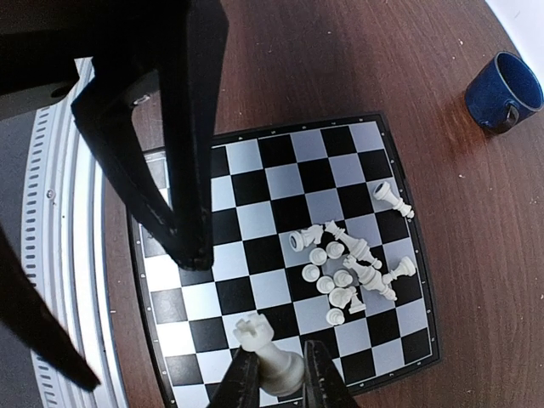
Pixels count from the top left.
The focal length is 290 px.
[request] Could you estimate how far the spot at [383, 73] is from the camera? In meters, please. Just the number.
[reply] 0.328
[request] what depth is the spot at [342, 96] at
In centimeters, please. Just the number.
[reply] 31.5
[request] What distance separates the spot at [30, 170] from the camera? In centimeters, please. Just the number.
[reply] 27.3
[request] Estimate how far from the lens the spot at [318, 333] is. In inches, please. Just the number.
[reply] 9.4
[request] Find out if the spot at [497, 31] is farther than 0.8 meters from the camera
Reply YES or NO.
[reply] NO
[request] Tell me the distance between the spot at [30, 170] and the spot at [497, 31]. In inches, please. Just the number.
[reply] 32.2
